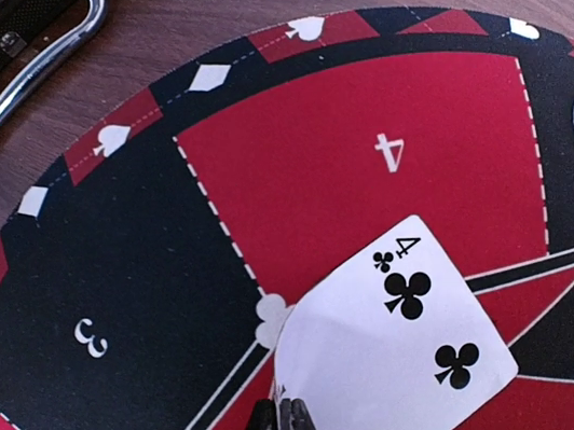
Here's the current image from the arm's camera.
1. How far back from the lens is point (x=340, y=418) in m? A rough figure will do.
0.09 metres
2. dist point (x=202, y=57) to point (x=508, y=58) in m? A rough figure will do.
0.12 metres
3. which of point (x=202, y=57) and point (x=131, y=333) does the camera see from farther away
Point (x=202, y=57)
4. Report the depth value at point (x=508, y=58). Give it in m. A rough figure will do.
0.12 metres
